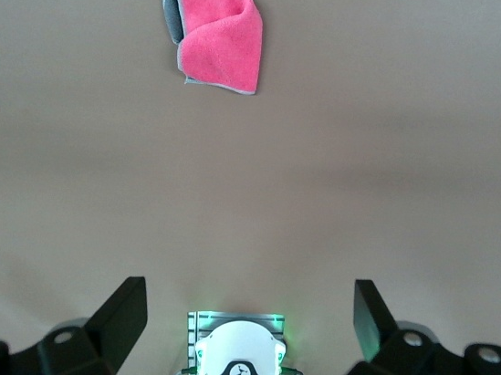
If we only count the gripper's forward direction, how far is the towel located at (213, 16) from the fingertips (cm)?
about 36.3 centimeters
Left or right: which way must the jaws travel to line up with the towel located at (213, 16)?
left
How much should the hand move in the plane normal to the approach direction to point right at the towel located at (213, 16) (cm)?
left: 7.6 centimeters; up: 21.8 centimeters
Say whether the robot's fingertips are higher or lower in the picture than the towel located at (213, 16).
lower
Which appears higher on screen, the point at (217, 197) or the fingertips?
the point at (217, 197)
